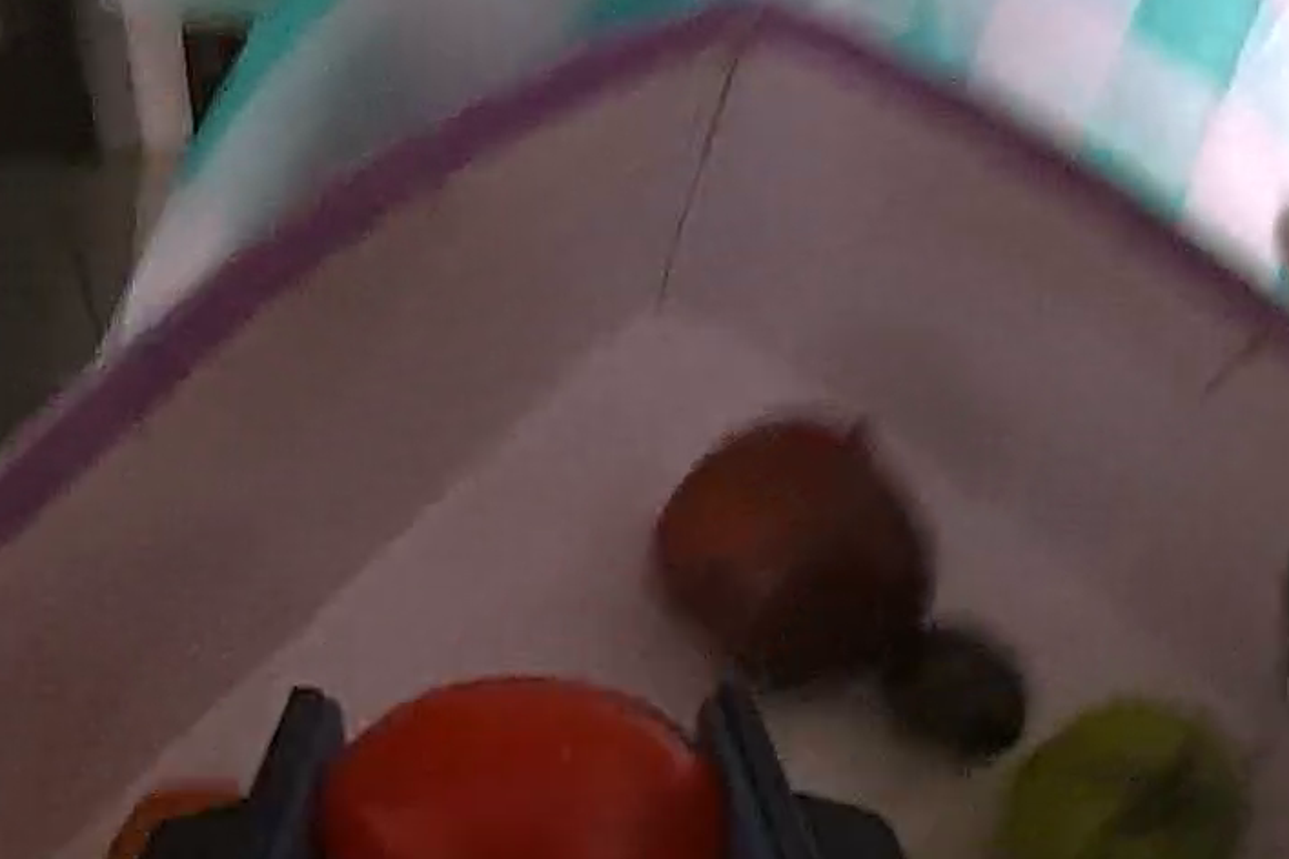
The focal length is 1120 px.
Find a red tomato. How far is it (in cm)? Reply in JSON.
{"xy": [525, 836], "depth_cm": 9.9}
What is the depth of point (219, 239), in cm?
22.8
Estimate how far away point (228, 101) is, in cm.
22.5
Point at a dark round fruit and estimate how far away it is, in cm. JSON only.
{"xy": [949, 688], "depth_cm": 25.6}
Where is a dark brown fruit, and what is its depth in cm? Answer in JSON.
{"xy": [787, 548], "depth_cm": 23.8}
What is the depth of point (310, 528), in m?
0.25
